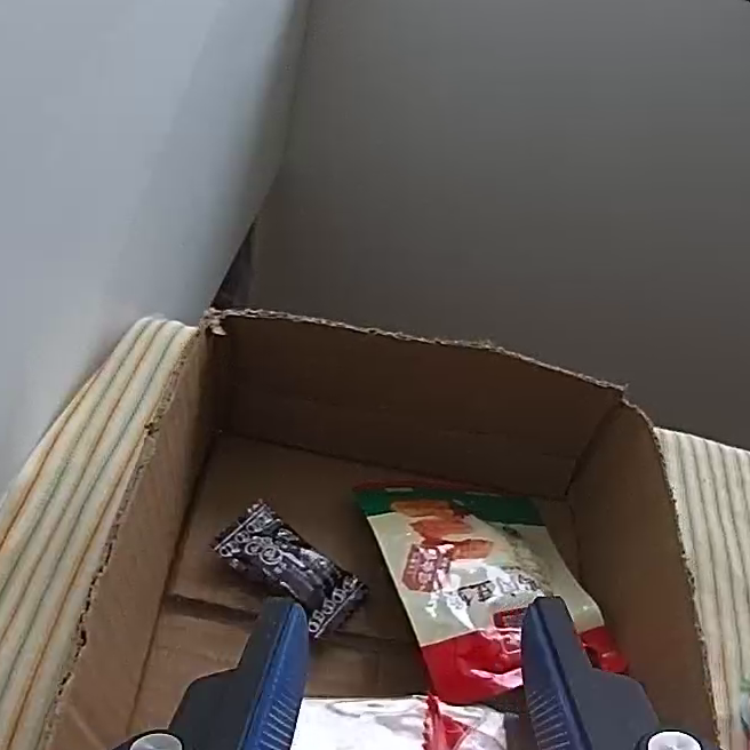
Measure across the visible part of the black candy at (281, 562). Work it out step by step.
Actual size: about 5.1 cm
Opposite edges: (234, 522), (347, 619)
Apparent size = sqrt((347 - 234)^2 + (619 - 522)^2) = 149 px
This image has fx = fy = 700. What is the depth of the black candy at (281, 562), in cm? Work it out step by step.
Depth = focal length * actual size / apparent size = 700 * 5.1 / 149 = 24.0 cm
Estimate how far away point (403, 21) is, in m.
0.570
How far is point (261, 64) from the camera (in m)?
0.464
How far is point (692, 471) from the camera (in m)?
0.329
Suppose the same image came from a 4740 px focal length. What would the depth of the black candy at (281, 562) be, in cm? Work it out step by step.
Depth = focal length * actual size / apparent size = 4740 * 5.1 / 149 = 162.2 cm
